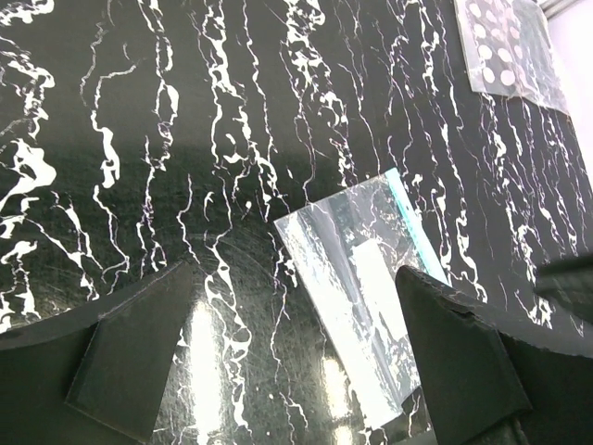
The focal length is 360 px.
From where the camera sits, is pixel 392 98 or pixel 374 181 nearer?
pixel 374 181

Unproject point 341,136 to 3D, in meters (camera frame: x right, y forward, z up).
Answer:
(0.051, 0.420, 0.104)

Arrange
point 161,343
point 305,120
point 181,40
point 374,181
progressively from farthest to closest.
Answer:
point 374,181 > point 305,120 > point 181,40 > point 161,343

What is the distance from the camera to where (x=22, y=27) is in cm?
29.0

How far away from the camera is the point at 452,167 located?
50.2 cm

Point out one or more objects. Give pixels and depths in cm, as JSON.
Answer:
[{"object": "bag", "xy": [357, 279], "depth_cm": 38.9}]

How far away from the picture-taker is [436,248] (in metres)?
0.454

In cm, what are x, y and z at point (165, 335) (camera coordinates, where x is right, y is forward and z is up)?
(-4.5, 12.1, -3.7)

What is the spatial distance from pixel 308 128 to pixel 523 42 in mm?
545

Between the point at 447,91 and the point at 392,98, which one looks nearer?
the point at 392,98

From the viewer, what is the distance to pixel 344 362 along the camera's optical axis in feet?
1.183

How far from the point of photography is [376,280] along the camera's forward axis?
1.314 ft

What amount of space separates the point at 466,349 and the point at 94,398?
89 mm

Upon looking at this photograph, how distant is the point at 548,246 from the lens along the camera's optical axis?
57.1 cm

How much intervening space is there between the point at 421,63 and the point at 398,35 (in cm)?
5.1

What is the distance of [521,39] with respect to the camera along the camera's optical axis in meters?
0.670

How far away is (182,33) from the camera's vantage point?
354 mm

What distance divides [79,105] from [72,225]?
102 millimetres
